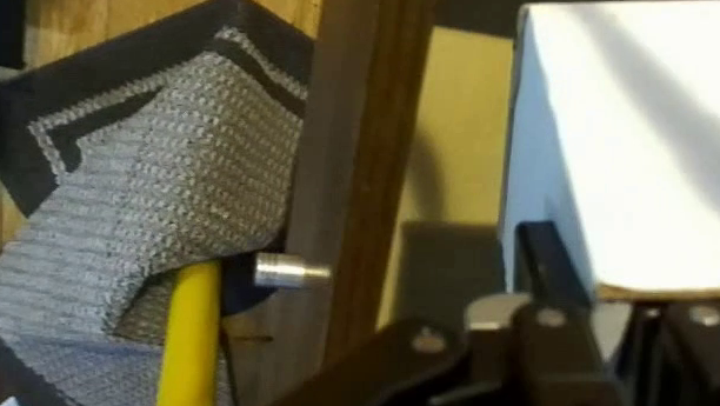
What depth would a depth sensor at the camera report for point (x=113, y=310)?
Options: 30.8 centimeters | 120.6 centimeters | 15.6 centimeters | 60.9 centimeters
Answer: 120.6 centimeters
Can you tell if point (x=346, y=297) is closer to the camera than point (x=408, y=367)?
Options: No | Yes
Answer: No
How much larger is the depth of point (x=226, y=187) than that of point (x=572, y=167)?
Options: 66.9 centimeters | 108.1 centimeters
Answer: 108.1 centimeters
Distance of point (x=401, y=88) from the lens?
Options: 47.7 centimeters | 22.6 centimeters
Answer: 22.6 centimeters
